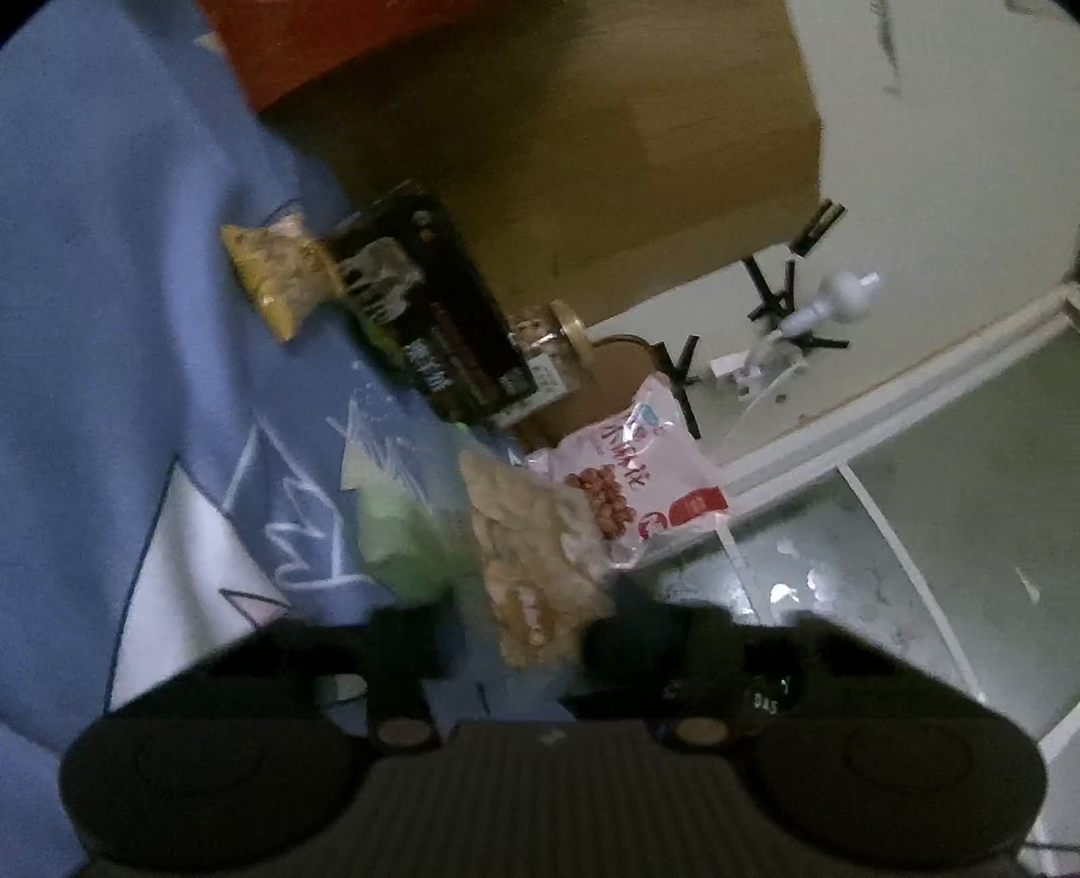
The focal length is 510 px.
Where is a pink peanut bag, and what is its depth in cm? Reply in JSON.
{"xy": [635, 480], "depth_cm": 64.9}
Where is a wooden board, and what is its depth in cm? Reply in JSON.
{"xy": [554, 136], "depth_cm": 42.8}
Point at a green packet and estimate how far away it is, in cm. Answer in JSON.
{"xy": [399, 541], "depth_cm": 20.7}
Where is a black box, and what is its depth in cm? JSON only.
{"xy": [433, 318], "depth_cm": 34.5}
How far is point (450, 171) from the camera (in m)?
0.433
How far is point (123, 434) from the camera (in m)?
0.102
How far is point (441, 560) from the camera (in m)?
0.235
